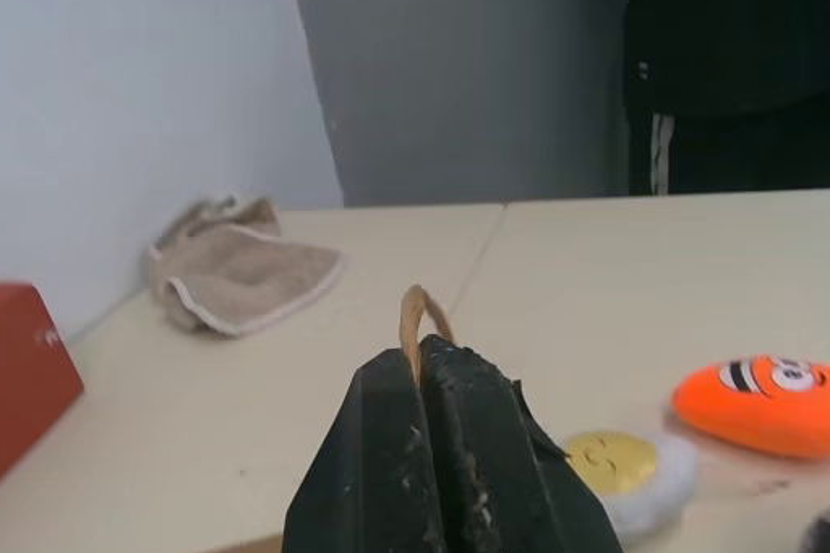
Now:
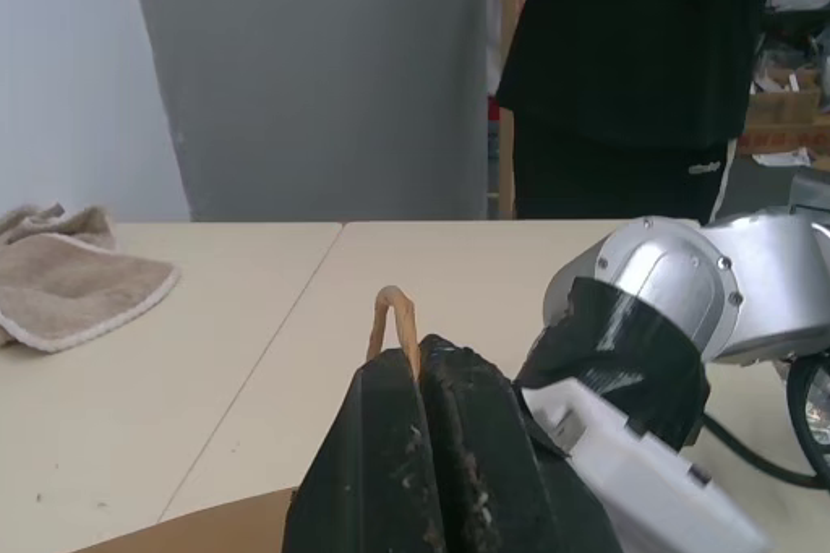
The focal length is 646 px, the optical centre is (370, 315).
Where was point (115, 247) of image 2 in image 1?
[283, 235]
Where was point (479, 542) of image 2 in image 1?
on the gripper
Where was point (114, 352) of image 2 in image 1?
[293, 337]
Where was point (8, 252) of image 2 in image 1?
[194, 243]
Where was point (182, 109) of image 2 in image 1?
[335, 97]
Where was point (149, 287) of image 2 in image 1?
[319, 274]
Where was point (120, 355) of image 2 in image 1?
[299, 340]
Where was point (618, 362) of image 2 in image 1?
moved
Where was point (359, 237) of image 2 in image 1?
[520, 219]
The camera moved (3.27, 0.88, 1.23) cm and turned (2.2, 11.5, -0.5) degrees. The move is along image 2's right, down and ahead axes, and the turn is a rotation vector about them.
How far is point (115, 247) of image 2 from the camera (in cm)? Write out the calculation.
Match in image 1: (283, 235)
Lens distortion: small
With the camera's turn undone = (283, 235) rotated by (-2.2, -11.5, 0.5) degrees = (147, 255)
Parallax in x = 147 − 115 = 32 px
Pixels from centre = 147 − 370 = -223 px
Depth = (focal length × move right − pixels from centre × move ahead) / parallax = (646 × 3.27 − (-223) × 1.23) / 32 = (2112.42 − (-274.29)) / 32 = 2386.71 / 32 = 74.6 cm
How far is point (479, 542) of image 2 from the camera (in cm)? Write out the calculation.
Match in image 1: it moves with the camera, so can't triangulate
Estimated depth ≈ 5.8 cm
